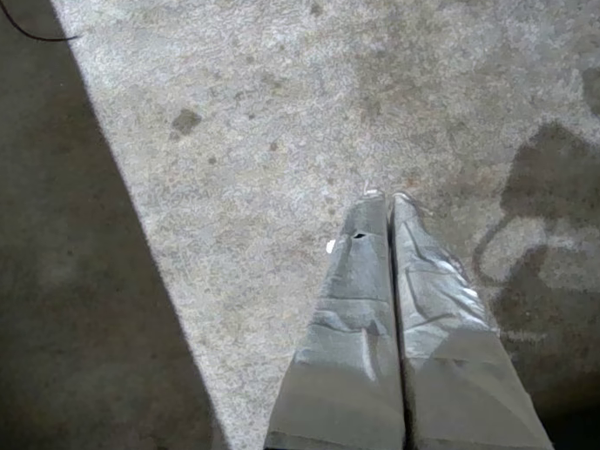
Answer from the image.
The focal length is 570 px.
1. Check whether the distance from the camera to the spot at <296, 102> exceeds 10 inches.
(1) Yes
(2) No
(1) Yes
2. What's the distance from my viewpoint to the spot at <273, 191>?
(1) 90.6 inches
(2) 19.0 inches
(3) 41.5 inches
(2) 19.0 inches
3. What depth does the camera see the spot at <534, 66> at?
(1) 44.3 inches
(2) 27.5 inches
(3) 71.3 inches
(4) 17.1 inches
(4) 17.1 inches
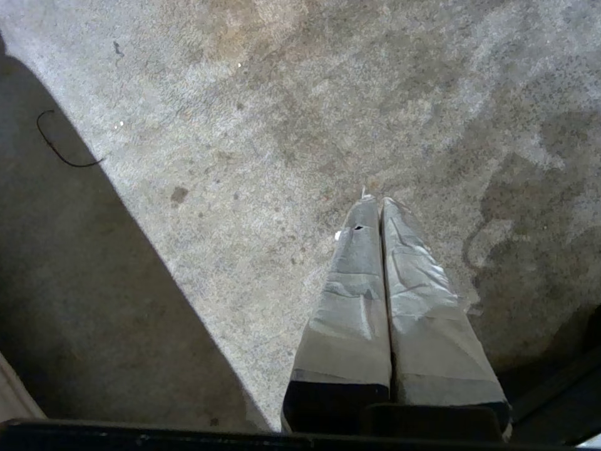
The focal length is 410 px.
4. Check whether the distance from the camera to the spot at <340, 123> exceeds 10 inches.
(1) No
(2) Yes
(2) Yes
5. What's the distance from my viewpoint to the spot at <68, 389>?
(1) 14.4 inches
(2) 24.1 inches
(2) 24.1 inches
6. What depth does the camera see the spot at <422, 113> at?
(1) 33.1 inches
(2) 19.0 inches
(2) 19.0 inches
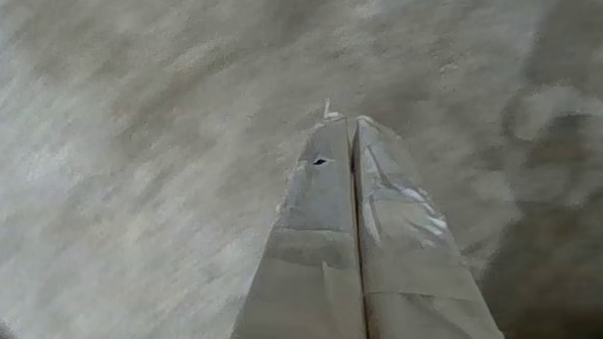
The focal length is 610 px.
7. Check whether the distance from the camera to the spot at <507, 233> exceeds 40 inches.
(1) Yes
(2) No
(2) No
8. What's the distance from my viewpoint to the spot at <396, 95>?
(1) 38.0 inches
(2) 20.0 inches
(2) 20.0 inches
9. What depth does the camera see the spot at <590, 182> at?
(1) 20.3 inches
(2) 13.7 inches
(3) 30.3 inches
(1) 20.3 inches
